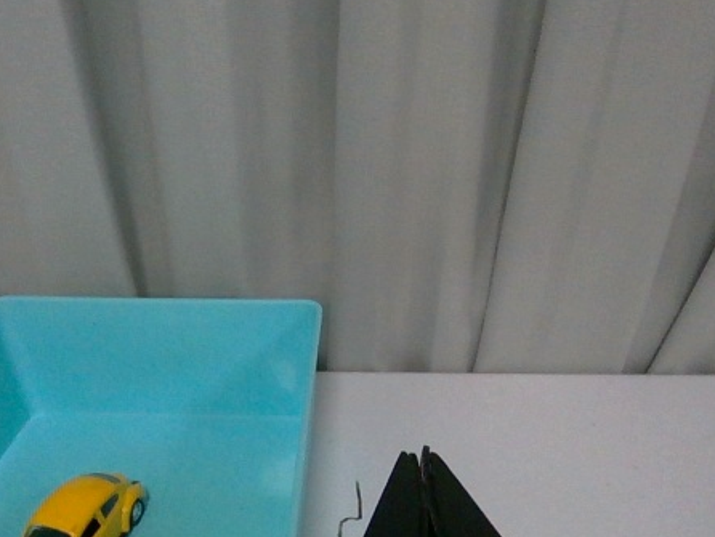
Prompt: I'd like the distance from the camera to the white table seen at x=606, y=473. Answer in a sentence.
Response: Looking through the camera, the white table seen at x=606, y=473 is about 45.4 centimeters away.

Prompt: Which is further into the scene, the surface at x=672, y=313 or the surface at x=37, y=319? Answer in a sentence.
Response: Of the pair the surface at x=672, y=313 and the surface at x=37, y=319, the one farther out is the surface at x=672, y=313.

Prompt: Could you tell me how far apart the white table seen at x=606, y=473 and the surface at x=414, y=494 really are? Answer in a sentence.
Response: Between the white table seen at x=606, y=473 and the surface at x=414, y=494, the distance is 42.5 centimeters.

